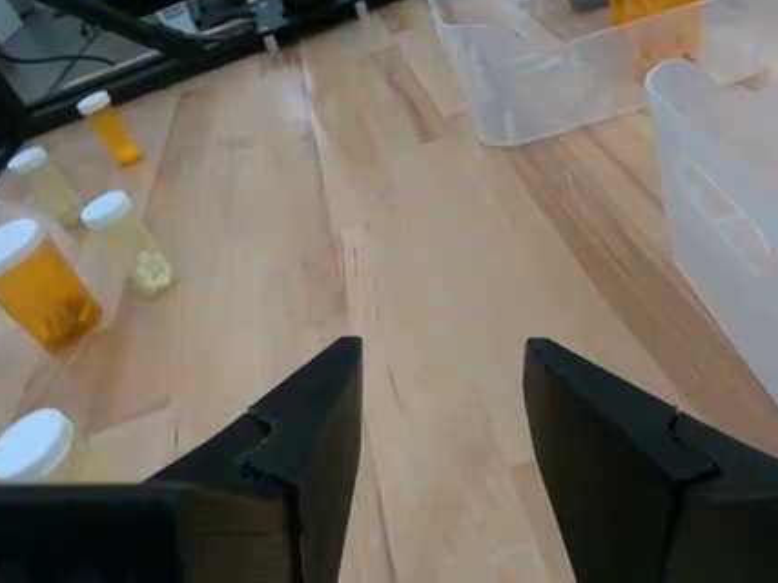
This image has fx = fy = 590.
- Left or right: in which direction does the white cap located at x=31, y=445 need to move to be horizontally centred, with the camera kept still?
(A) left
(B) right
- B
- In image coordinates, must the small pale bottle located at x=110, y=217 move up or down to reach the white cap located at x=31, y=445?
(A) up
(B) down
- B
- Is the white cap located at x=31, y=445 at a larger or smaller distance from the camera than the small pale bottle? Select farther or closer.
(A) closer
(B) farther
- A
